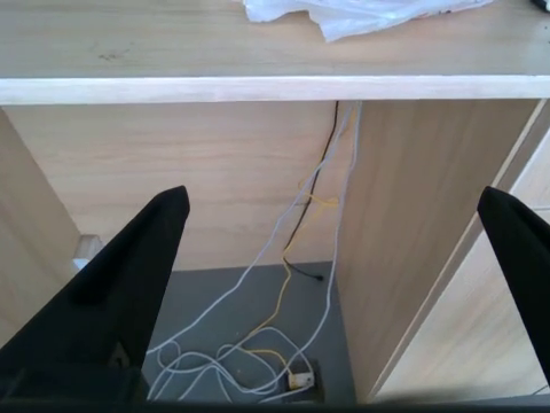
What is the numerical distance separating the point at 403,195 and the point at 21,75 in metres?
0.502

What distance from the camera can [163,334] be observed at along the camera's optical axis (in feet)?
3.594

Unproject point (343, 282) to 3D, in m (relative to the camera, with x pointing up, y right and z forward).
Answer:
(-0.223, 0.199, 1.068)

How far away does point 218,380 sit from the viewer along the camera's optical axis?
3.314 ft

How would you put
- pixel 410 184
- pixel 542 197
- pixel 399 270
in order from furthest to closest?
pixel 399 270, pixel 410 184, pixel 542 197

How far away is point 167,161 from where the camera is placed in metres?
0.905

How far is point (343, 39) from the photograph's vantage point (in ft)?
0.931

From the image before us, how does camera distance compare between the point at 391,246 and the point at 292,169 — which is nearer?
the point at 391,246

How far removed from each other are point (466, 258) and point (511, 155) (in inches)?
5.53

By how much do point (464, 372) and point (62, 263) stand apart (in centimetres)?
95.9

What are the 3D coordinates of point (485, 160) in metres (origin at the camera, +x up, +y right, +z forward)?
(0.047, 0.214, 0.362)

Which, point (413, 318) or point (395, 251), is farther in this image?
point (395, 251)

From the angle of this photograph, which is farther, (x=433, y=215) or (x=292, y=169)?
(x=292, y=169)

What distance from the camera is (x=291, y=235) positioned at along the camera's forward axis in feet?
3.646

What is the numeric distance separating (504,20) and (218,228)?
890mm

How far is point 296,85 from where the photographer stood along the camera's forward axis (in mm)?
260

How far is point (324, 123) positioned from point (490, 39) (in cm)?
55.6

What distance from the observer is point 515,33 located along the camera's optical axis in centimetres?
29.0

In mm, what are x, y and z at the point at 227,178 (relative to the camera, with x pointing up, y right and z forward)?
(68, -116, 949)

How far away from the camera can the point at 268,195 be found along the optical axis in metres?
0.996

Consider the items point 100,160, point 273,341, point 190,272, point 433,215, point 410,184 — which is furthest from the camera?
point 190,272

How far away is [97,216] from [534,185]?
0.995m

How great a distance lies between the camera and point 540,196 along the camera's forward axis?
37.6cm
